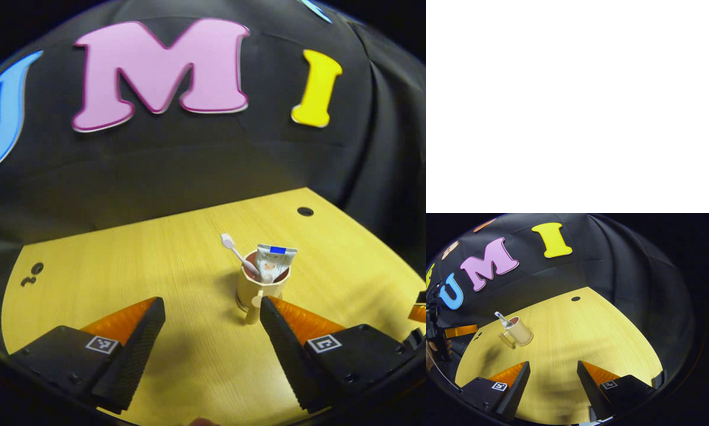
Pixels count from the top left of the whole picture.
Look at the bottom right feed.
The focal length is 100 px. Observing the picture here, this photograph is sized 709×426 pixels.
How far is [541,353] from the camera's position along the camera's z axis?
29.8 centimetres

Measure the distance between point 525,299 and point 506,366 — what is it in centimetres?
49.3

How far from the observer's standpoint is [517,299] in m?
0.573

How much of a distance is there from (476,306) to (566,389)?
833 mm

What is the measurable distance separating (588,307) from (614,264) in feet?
1.199

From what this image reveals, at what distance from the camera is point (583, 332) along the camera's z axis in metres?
0.327

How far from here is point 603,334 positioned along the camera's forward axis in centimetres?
29.5

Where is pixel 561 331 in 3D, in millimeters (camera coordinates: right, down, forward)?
(-25, 52, 361)

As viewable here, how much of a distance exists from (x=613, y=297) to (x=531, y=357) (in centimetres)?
61.9

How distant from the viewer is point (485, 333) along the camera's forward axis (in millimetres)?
538

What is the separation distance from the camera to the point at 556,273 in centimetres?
50.7

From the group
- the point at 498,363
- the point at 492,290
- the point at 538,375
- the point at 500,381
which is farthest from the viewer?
the point at 492,290

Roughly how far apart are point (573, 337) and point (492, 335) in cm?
54.5

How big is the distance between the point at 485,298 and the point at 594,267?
77.6cm

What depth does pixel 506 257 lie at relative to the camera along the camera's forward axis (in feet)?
1.086

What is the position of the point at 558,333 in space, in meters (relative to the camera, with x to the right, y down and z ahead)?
(-0.031, 0.059, 0.355)

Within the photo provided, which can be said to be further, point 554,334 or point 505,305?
point 505,305

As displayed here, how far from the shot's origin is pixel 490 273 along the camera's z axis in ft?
1.175

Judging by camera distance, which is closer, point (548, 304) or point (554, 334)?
point (554, 334)

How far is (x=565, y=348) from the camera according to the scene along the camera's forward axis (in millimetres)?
291

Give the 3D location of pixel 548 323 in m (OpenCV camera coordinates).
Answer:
(-0.087, 0.023, 0.420)

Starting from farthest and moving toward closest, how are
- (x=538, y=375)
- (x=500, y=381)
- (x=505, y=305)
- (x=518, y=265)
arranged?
(x=505, y=305), (x=518, y=265), (x=538, y=375), (x=500, y=381)
